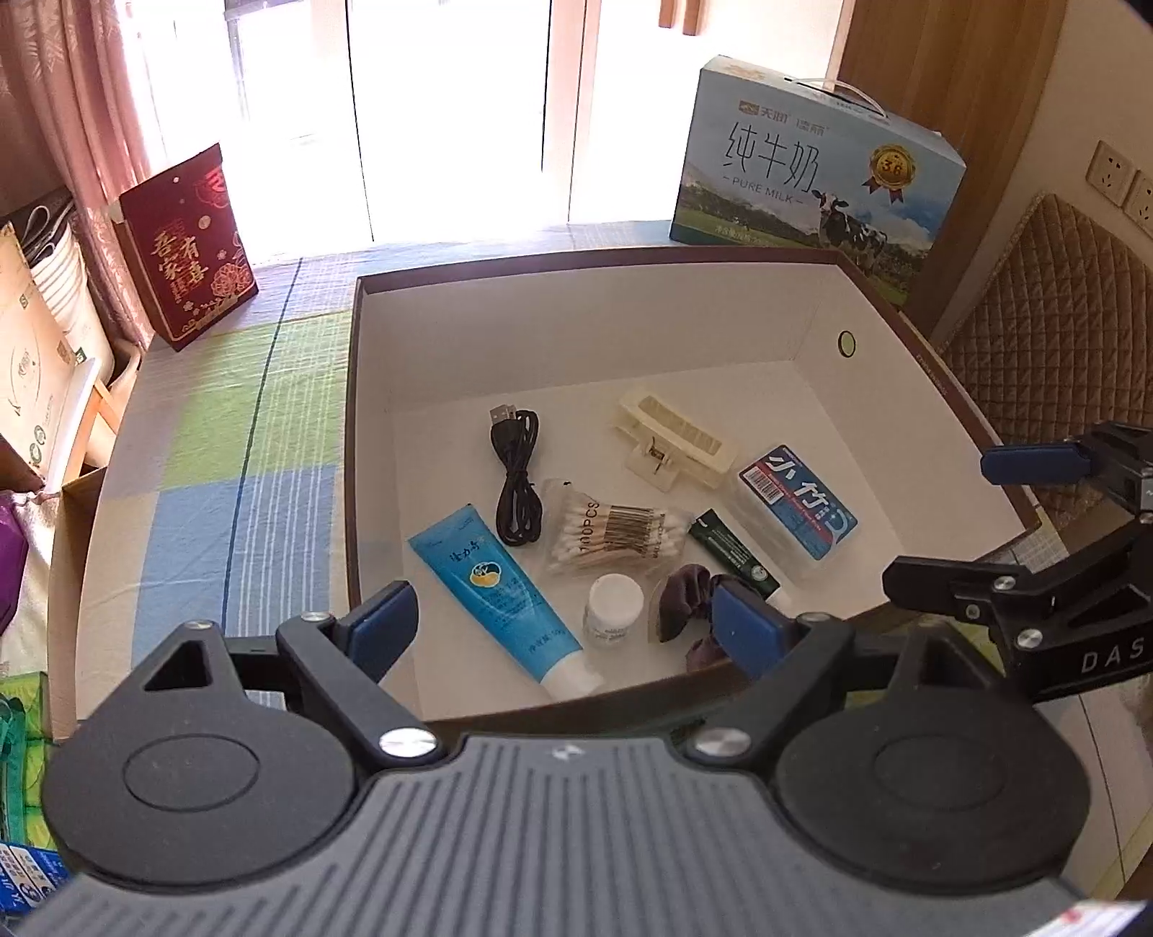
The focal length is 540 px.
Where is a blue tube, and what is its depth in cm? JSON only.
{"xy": [498, 588], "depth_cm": 28.4}
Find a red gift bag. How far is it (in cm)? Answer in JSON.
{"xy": [188, 246], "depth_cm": 34.3}
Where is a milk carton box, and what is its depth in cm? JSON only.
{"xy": [815, 181], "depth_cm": 42.7}
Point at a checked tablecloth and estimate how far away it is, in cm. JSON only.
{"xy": [217, 462], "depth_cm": 33.3}
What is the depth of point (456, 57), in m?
1.135
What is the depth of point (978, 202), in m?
0.641
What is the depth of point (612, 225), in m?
0.557
